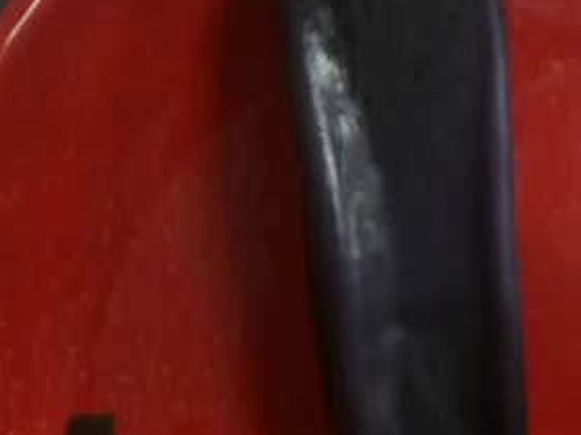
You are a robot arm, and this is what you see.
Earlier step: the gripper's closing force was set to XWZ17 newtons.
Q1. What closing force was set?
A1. XWZ17 newtons

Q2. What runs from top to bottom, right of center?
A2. It is a long, glossy, dark purple-black object that looks like an eggplant.

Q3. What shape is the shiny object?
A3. Long and narrow

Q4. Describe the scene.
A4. A blurry close-up shows a long, dark, shiny object that looks like an eggplant against a red, plate-like surface. Light reflects off the object's left side, and a small dark shape pokes in at the bottom left edge.

Q5. How far is it from the eggplant at 406,245 over to point 9,103?
A5. Around 0.075 m, point to point.

